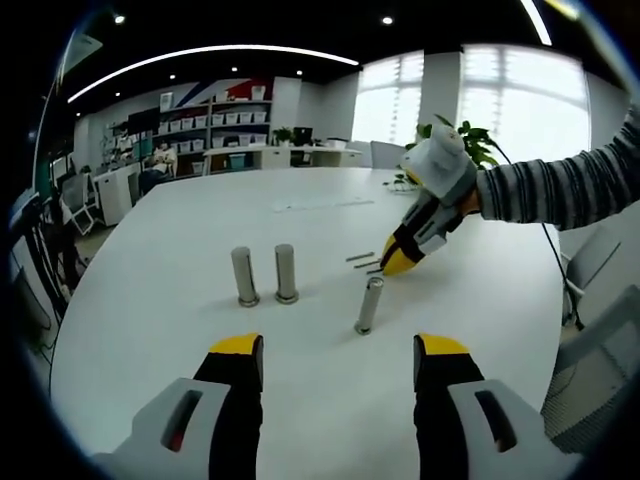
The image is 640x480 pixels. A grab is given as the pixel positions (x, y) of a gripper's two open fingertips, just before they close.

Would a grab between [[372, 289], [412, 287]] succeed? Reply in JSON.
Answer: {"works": false, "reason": "misses"}

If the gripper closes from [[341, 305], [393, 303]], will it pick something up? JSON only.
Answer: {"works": true}

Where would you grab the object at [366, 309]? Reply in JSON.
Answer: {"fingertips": [[345, 310], [392, 305]]}

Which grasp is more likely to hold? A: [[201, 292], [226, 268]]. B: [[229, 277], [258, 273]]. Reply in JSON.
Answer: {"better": "B", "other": "slips"}

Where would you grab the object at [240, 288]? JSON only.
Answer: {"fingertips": [[225, 279], [263, 273]]}

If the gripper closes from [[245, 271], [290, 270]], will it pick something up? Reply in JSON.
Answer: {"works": false, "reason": "finger_hits_object"}

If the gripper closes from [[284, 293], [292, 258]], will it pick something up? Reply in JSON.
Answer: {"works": true}

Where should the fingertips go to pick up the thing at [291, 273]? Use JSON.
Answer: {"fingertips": [[262, 274], [308, 274]]}

